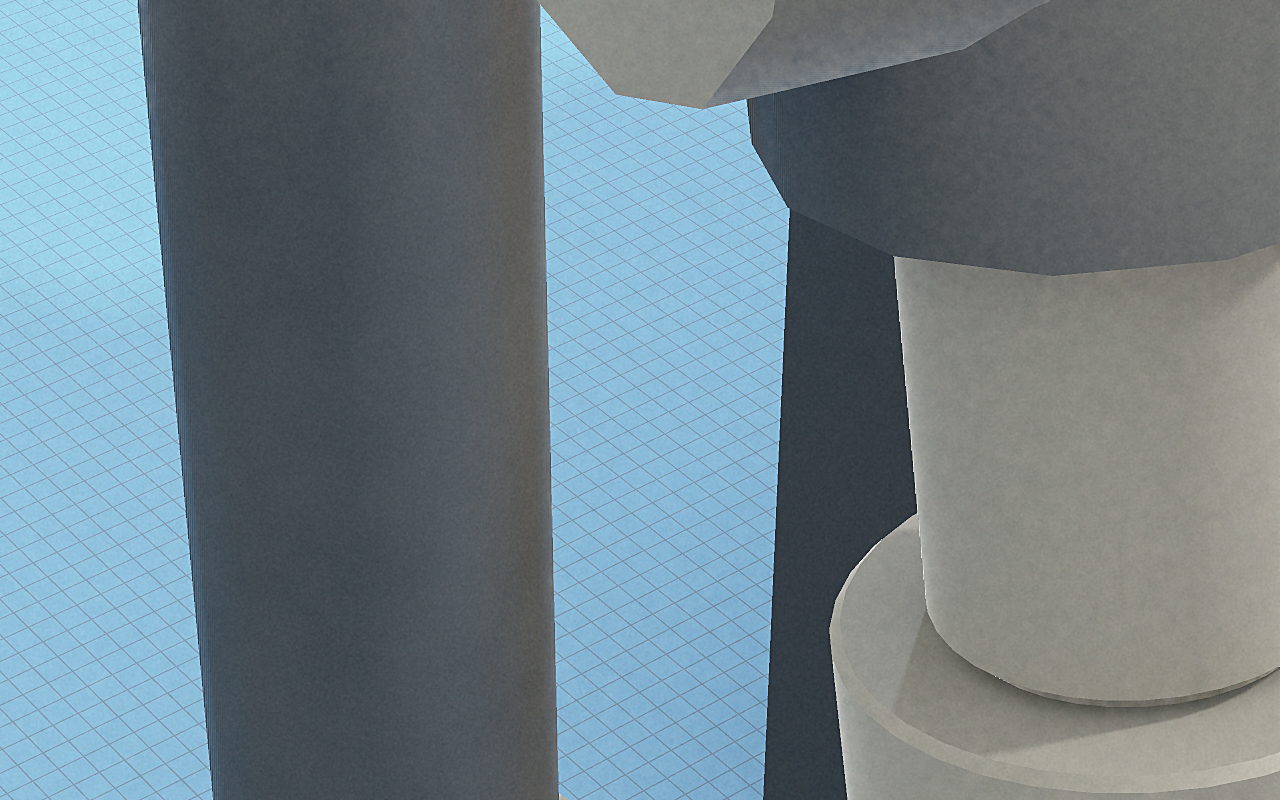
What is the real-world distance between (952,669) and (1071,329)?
0.185ft

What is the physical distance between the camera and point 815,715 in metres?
1.053

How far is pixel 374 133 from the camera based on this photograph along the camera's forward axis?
70.8 centimetres

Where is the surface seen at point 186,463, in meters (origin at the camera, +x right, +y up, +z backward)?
(-0.099, -0.014, -0.787)

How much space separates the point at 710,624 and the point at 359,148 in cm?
54.1

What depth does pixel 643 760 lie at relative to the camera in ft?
3.854

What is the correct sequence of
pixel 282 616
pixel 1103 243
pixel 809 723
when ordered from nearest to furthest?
1. pixel 1103 243
2. pixel 282 616
3. pixel 809 723

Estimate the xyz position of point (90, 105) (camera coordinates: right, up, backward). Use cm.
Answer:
(-22.7, 12.2, -148.9)

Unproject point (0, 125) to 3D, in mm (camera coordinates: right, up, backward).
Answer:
(-262, 112, -1476)

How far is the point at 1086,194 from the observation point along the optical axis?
14.73 inches

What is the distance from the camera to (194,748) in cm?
117.7

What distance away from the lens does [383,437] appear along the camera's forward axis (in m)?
0.749

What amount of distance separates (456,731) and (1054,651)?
392 millimetres

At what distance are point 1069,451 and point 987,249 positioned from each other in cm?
3.6

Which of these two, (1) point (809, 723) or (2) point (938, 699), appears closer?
(2) point (938, 699)

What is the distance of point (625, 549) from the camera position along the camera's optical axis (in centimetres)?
126.2

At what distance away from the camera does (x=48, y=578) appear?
124.5 centimetres

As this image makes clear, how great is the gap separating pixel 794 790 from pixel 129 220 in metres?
0.464

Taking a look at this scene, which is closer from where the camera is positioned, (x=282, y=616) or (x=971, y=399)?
(x=971, y=399)

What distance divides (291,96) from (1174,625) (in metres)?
0.325

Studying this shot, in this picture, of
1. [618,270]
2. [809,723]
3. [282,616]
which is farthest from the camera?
[618,270]

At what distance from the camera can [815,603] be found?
1.029 meters
